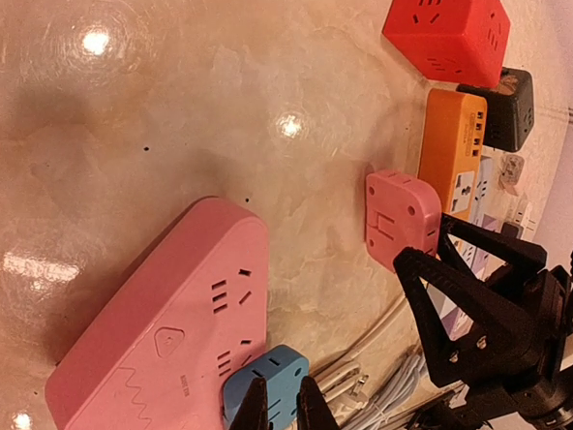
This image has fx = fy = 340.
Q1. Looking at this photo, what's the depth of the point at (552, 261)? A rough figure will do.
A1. 65 centimeters

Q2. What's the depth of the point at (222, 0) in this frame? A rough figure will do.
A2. 13 centimeters

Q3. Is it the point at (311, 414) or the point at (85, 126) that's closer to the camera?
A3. The point at (311, 414)

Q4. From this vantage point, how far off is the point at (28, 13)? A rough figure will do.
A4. 9 centimeters

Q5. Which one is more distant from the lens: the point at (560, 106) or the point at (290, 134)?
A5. The point at (560, 106)

